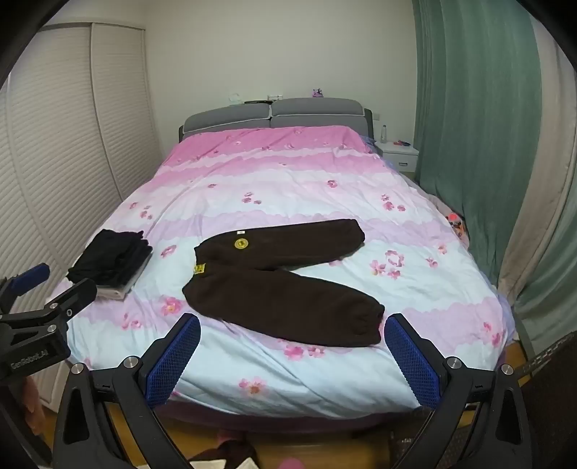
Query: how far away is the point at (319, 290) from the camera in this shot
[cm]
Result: Approx. 55.0 centimetres.
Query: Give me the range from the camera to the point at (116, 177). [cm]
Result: Approx. 152.7 centimetres.
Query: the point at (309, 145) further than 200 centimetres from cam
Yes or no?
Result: No.
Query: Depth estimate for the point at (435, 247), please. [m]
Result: Approx. 0.670 metres.
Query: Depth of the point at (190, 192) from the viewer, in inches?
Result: Approx. 41.1 inches.
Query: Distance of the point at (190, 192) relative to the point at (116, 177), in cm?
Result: Approx. 121.2 centimetres.
